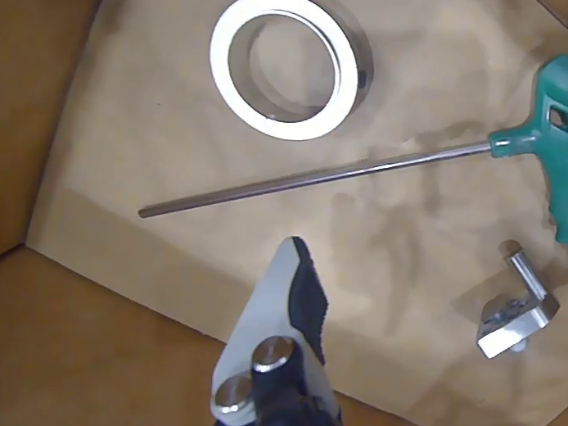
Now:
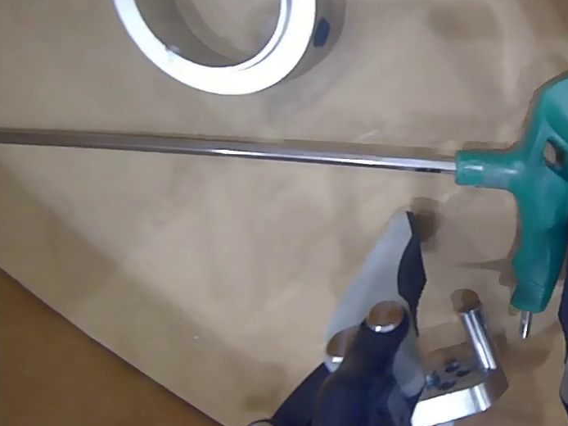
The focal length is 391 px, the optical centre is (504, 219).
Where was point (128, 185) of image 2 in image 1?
[250, 223]
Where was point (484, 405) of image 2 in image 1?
[543, 323]
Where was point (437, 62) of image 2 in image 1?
[445, 76]
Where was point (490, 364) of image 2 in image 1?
[541, 292]
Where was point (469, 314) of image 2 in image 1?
[516, 259]
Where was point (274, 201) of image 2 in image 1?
[355, 208]
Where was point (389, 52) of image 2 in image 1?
[410, 79]
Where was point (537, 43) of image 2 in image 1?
[512, 42]
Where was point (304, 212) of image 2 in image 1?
[378, 211]
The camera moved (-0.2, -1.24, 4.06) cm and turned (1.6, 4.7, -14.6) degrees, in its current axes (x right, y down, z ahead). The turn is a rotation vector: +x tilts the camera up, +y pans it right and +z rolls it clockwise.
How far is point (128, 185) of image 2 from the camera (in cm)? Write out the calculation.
Match in image 1: (250, 223)
Lens distortion: too large to triangulate
Estimated depth ≈ 11.9 cm
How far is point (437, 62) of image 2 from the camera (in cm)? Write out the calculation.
Match in image 1: (445, 76)
Lens distortion: small
With the camera's turn undone = (445, 76) rotated by (-1.6, -4.7, 14.6) degrees = (450, 72)
Parallax in x = 450 - 437 = 13 px
Pixels from centre = 450 - 504 = -54 px
Depth = (focal length * move right - pixels from centre * move ahead) / parallax = (391 * (-0.2) - (-54) * 4.06) / 13 = (-78.2 - (-219.24)) / 13 = 141.04 / 13 = 10.8 cm
